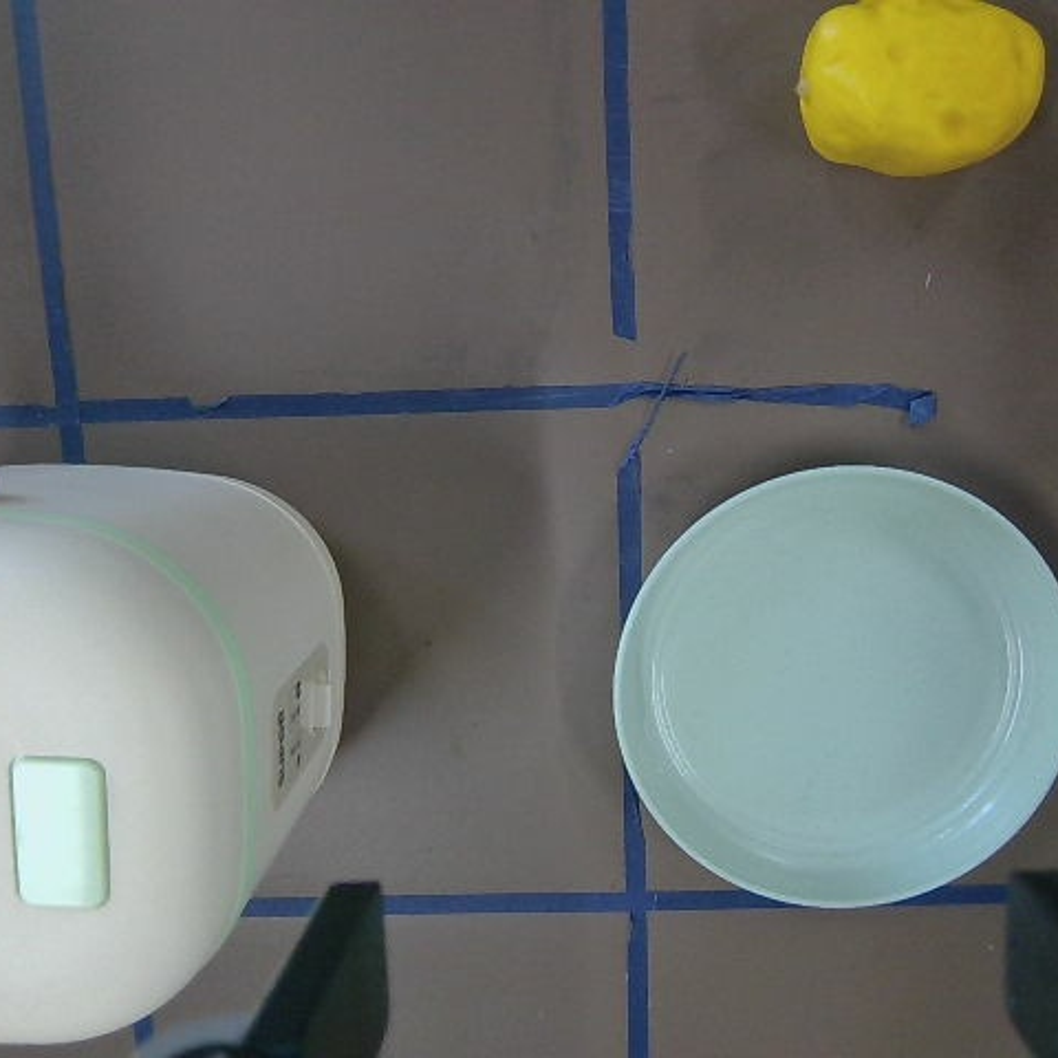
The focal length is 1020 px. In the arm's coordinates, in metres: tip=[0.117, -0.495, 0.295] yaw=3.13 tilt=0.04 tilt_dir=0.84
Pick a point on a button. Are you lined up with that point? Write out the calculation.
Button: at (58, 792)
Going straight down, the gripper lands at: (661, 585)
Error right in the picture ≈ -0.170 m
Error up in the picture ≈ -0.026 m
Picture right, in the arm's axes = (cos(yaw), sin(yaw)) = (cos(3.13), sin(3.13)) = (-1.000, 0.012)
Picture up, in the arm's axes = (-sin(yaw), cos(yaw)) = (-0.012, -1.000)
Move = error right × picture right + error up × picture up = -0.170 × (-1.000, 0.012) + (-0.026) × (-0.012, -1.000) = (0.170, 0.024) m
Target = tip + move = (0.117, -0.495) + (0.170, 0.024) = (0.287, -0.471) m
Distance to move = √(0.170² + 0.024²) = 0.172 m
Lined up (within 0.02 m)? 0.172 ≥ 0.02, so no
